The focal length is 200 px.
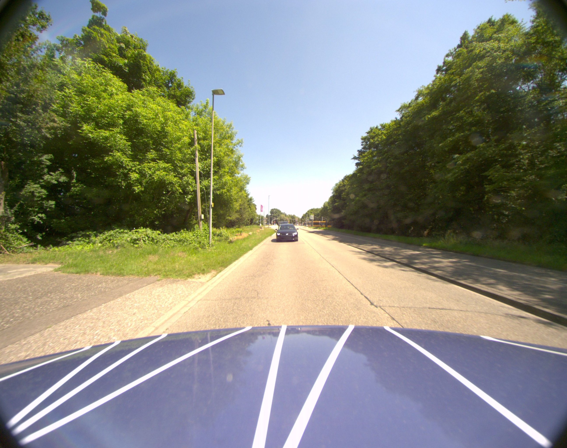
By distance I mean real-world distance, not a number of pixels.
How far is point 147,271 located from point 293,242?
11.9 metres

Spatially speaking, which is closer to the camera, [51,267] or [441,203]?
[51,267]

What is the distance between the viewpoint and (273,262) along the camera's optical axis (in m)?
8.48

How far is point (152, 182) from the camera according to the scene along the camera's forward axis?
29.7 feet

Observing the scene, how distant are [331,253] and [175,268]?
26.1 ft

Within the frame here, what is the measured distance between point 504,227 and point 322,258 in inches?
501

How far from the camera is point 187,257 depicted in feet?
25.7

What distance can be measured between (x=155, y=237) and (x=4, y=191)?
4849 millimetres

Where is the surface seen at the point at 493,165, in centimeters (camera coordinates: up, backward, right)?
(399, -1300, 1362)

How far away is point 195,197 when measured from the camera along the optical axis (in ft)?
40.1

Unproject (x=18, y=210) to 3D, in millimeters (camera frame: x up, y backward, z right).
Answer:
(628, -7782, -10394)

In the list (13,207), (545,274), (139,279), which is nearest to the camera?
(139,279)

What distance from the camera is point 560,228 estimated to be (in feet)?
33.4

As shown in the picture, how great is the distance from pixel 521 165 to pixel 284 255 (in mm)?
14859

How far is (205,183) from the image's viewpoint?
12.4 m

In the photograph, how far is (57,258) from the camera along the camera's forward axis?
6.57 meters

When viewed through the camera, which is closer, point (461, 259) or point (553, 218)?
point (461, 259)

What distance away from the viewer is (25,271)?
19.1 ft

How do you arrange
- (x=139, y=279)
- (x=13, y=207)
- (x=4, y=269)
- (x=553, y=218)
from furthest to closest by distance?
1. (x=553, y=218)
2. (x=13, y=207)
3. (x=4, y=269)
4. (x=139, y=279)

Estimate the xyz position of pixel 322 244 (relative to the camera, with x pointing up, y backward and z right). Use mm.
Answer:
(-1474, -16041, 3081)

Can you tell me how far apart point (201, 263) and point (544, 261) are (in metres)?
13.0

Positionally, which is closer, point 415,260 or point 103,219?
point 415,260

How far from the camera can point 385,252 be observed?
11.8 meters
